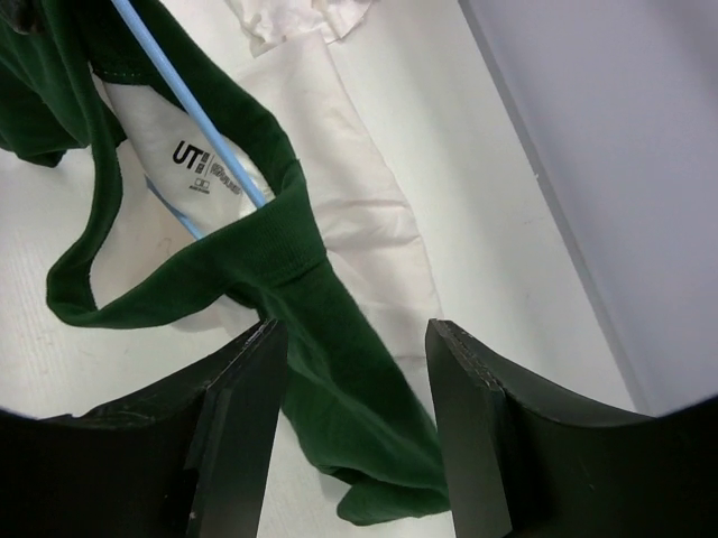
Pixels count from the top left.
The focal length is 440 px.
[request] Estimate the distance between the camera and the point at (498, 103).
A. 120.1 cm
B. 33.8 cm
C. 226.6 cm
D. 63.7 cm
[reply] D.
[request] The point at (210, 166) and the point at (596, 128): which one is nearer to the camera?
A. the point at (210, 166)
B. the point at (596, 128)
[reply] A.
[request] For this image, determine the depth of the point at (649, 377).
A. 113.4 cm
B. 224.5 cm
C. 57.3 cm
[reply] C.
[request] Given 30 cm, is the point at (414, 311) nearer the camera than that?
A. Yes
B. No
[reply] B.
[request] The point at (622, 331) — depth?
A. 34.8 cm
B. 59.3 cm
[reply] B.
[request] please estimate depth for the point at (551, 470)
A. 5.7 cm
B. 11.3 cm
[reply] A.
